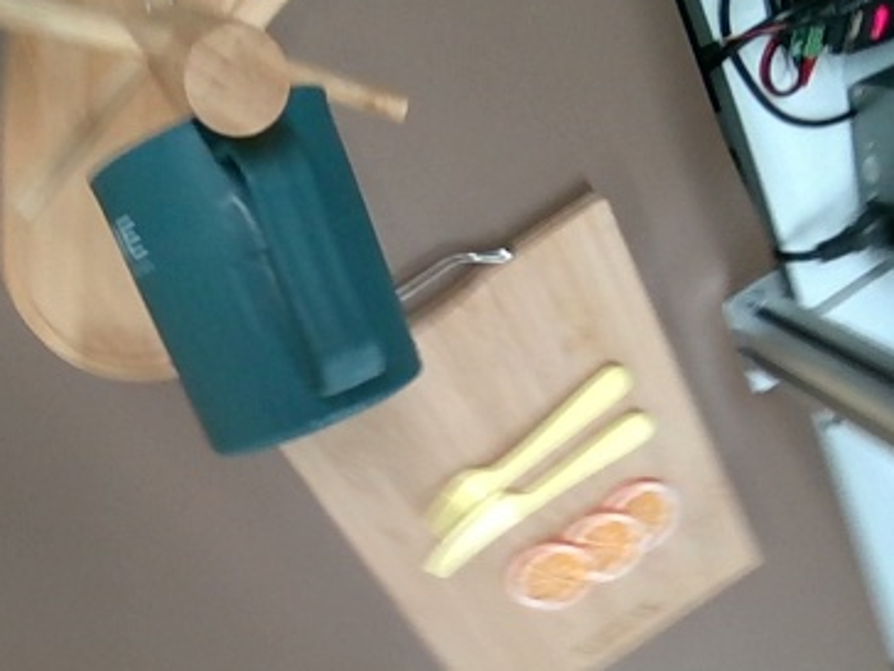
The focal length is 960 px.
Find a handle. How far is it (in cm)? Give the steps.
Pixel: (607, 387)
Edge pixels: (502, 481), (626, 369)
Apparent size = sqrt((626 - 502)^2 + (481 - 369)^2) = 167 px
Real size: about 10.5 cm
Depth = focal length * real size / apparent size = 960 * 10.5 / 167 = 60.4 cm
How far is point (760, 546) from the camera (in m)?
0.73
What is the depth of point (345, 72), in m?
0.49
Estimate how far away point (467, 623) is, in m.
0.67
